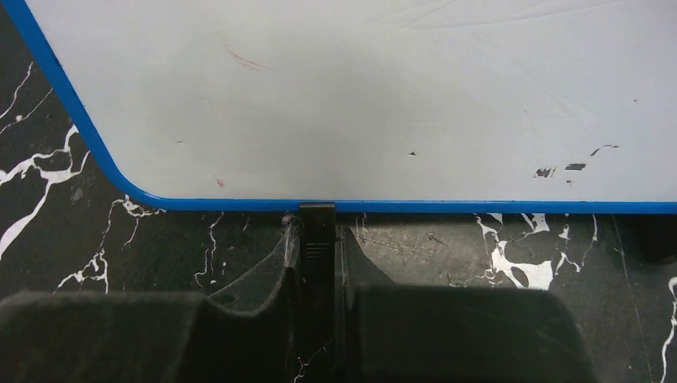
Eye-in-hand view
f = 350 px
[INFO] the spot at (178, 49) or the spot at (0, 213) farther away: The spot at (0, 213).
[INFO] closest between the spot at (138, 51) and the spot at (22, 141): The spot at (138, 51).
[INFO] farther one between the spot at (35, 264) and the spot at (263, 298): The spot at (35, 264).
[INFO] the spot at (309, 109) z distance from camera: 10.6cm.
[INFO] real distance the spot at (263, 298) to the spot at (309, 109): 5.8cm.
